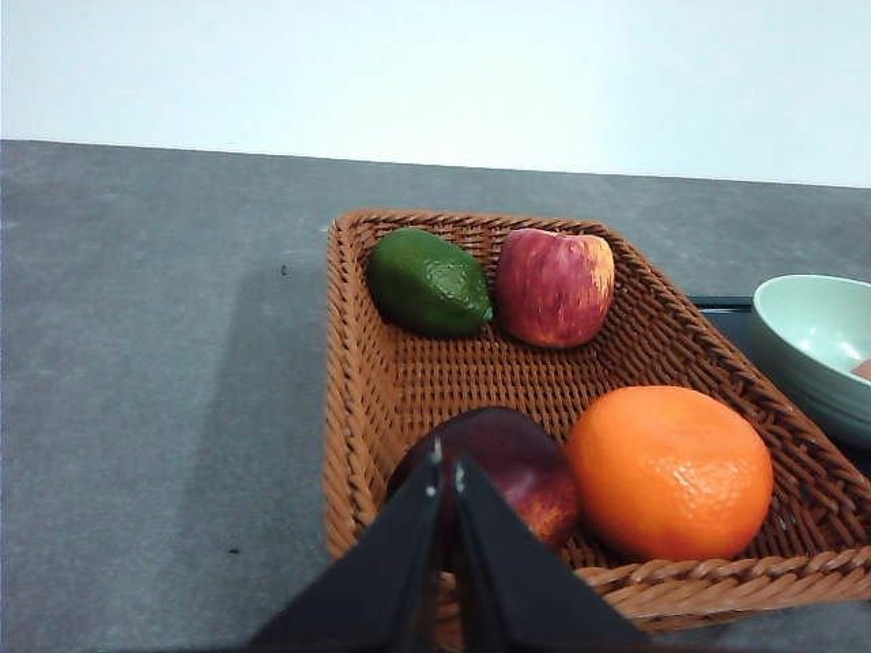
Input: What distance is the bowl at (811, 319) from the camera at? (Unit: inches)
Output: Roughly 15.6 inches from the viewpoint.
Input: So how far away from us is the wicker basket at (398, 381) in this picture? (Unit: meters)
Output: Around 0.336 meters.
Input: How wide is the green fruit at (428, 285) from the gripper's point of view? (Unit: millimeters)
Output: About 56 millimeters across.
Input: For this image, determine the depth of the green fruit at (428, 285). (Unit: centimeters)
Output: 34.9 centimeters from the camera.
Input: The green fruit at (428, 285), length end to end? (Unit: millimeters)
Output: Approximately 81 millimeters.
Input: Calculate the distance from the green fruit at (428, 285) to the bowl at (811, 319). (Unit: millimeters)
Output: Best guess: 248 millimeters.
